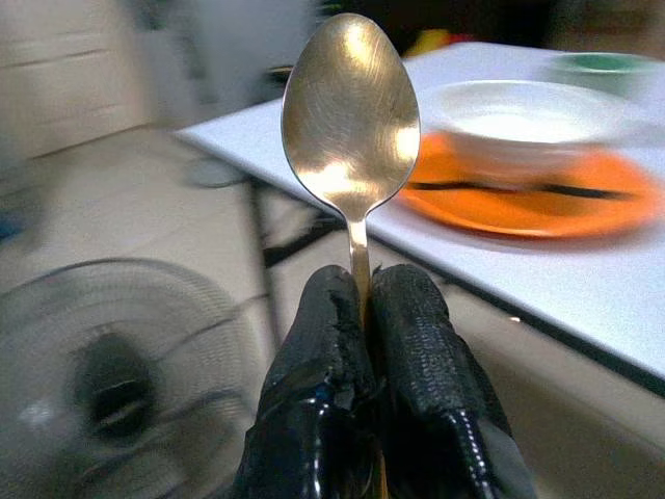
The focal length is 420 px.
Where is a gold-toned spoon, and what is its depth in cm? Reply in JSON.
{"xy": [350, 114], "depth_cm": 12.3}
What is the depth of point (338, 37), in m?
0.12
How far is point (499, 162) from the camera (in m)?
0.32
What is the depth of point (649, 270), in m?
0.27
